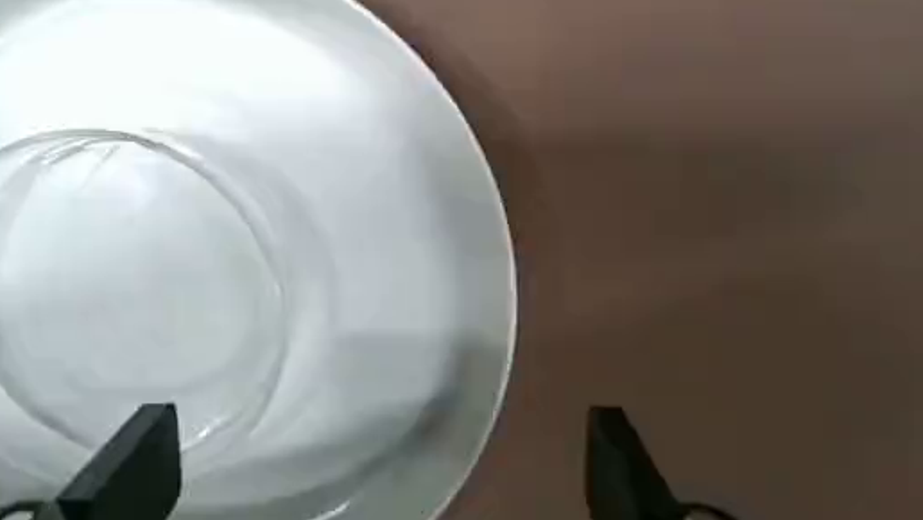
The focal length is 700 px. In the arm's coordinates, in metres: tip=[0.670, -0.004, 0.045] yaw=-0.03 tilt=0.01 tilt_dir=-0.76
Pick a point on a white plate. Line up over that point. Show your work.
White plate: pixel (189, 60)
Where the gripper would land: (395, 353)
Error right in the picture ≈ -0.052 m
Error up in the picture ≈ 0.080 m
Picture right, in the arm's axes = (cos(yaw), sin(yaw)) = (cos(-0.03), sin(-0.03)) = (1.000, -0.030)
Picture up, in the arm's axes = (-sin(yaw), cos(yaw)) = (0.030, 1.000)
Move = error right × picture right + error up × picture up = -0.052 × (1.000, -0.030) + 0.080 × (0.030, 1.000) = (-0.050, 0.082) m
New position = tip + move = (0.670, -0.004) + (-0.050, 0.082) = (0.620, 0.078) m
Distance to move = √((-0.050)² + 0.082²) = 0.096 m
Lined up to begin with (within 0.02 m)? 0.096 ≥ 0.02, so no
